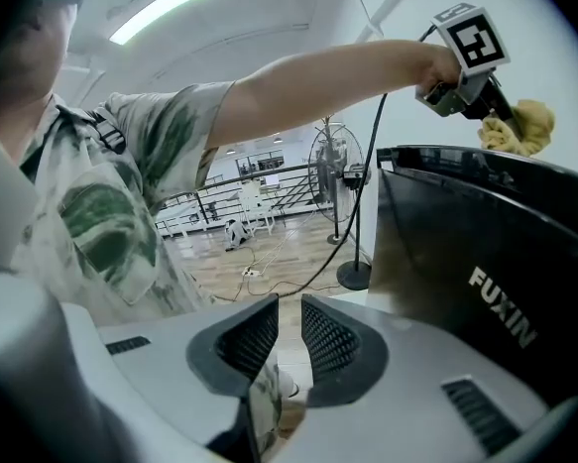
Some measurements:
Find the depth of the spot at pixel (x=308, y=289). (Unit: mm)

1463 millimetres

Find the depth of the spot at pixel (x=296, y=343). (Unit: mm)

1012 millimetres

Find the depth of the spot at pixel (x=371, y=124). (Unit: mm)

930 millimetres

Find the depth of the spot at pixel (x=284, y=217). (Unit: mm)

3114 millimetres

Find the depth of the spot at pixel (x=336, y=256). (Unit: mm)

1786 millimetres

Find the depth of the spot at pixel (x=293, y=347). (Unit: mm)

989 millimetres

